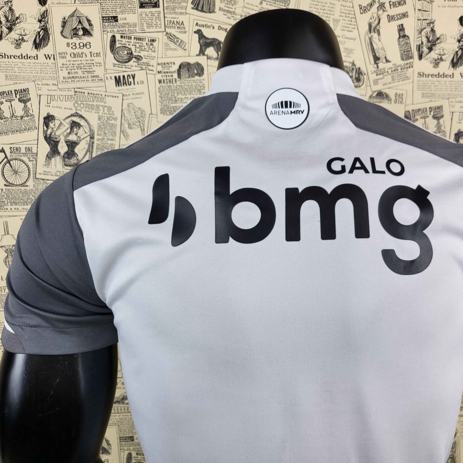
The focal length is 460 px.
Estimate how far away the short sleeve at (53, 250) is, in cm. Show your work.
Endpoints: (49, 184), (94, 350)
Real size ≈ 18.7 cm
Apparent size = √((94 − 49)² + (350 − 184)²) = 172 px
Depth = focal length × real size ÷ apparent size = 460 × 18.7 ÷ 172 = 50.0 cm
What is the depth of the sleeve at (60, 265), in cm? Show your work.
Endpoints: (55, 180), (100, 349)
Real size ≈ 19.0 cm
Apparent size = √((100 − 55)² + (349 − 180)²) = 175 px
Depth = focal length × real size ÷ apparent size = 460 × 19.0 ÷ 175 = 49.9 cm
